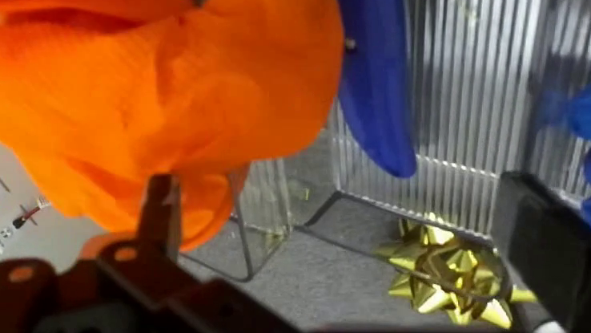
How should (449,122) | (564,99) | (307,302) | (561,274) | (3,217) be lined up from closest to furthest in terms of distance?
(561,274) → (564,99) → (449,122) → (307,302) → (3,217)

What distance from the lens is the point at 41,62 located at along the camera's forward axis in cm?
15.2

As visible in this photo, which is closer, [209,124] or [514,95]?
[209,124]

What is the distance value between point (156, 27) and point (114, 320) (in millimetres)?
77

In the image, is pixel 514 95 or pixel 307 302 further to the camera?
pixel 307 302

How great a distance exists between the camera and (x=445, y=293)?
11.34 inches

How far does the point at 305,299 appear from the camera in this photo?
15.33 inches

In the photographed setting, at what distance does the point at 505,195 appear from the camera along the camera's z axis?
16.3 cm

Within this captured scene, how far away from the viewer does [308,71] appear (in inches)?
6.17

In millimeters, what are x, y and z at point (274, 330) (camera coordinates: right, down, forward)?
(-3, 24, 88)

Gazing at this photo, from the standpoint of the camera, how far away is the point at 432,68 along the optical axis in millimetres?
234

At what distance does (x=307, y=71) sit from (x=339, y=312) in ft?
0.820

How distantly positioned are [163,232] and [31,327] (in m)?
0.037

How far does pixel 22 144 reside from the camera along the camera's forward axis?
0.568ft

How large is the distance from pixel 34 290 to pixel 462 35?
0.175m

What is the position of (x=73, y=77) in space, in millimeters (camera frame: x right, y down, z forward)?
(-60, -24, 151)

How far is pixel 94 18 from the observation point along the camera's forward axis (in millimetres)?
155
